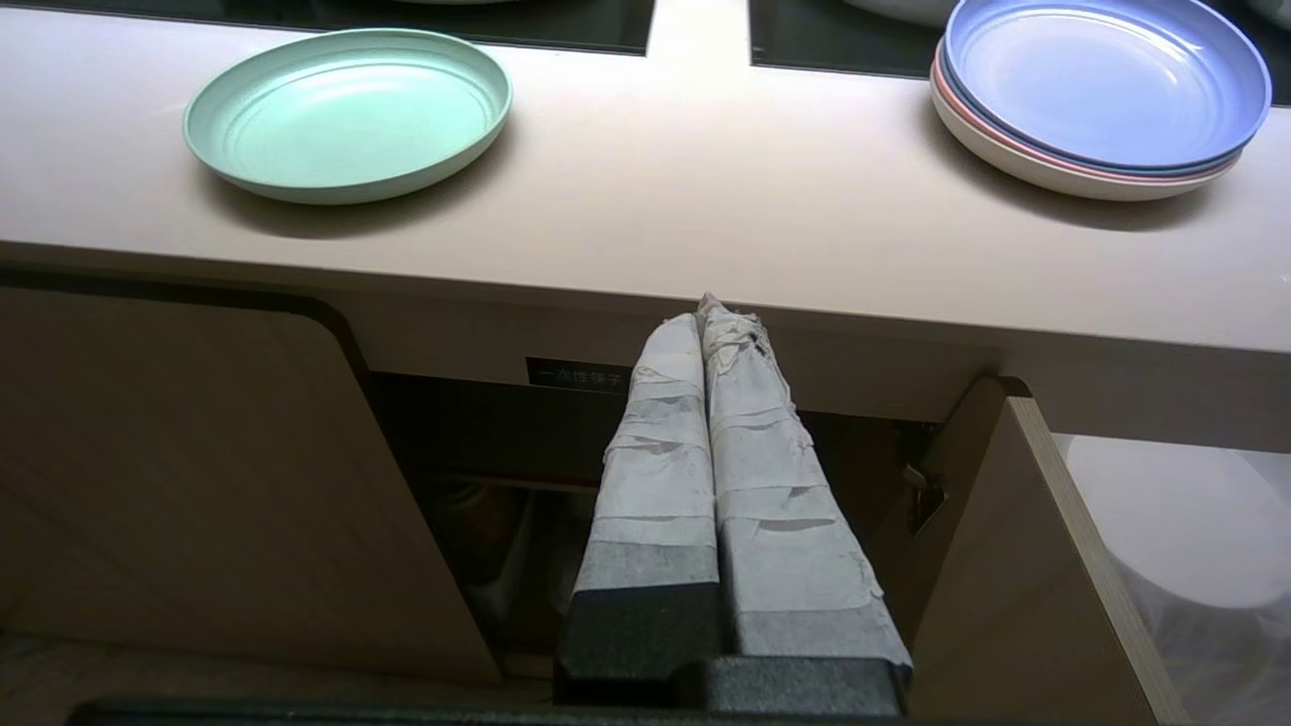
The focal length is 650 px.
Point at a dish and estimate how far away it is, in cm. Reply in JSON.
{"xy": [348, 111], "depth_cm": 43.2}
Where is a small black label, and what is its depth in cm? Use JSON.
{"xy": [579, 374], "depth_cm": 40.6}
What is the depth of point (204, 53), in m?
0.468
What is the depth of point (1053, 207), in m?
0.409
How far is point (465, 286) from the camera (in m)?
0.347
